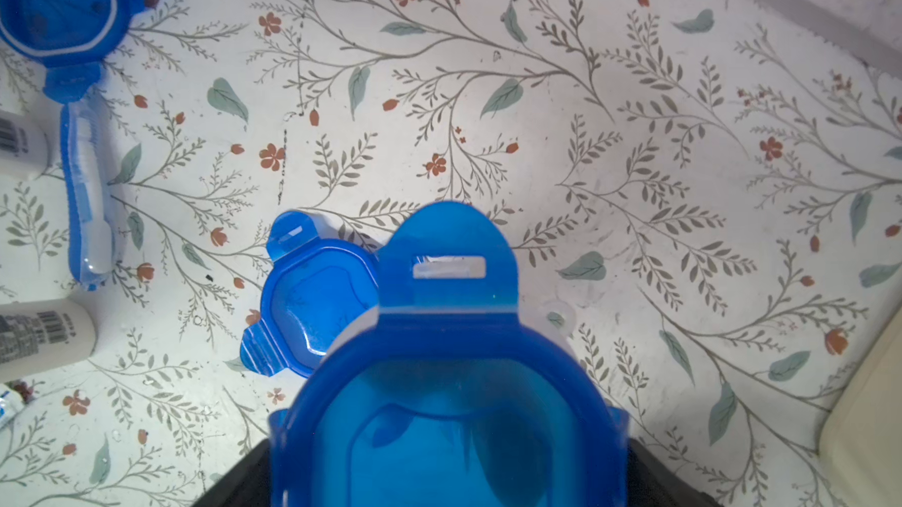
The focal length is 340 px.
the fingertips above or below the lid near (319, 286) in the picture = below
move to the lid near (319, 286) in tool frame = left by 0.09 m, down by 0.02 m, forward by 0.13 m
